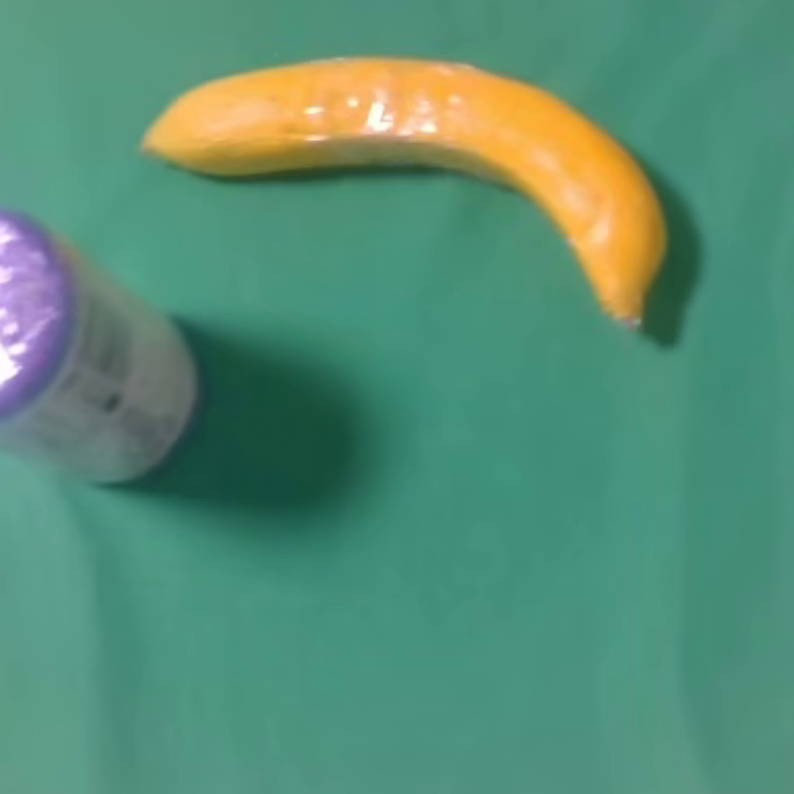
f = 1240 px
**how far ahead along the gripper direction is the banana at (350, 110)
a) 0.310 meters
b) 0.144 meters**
a

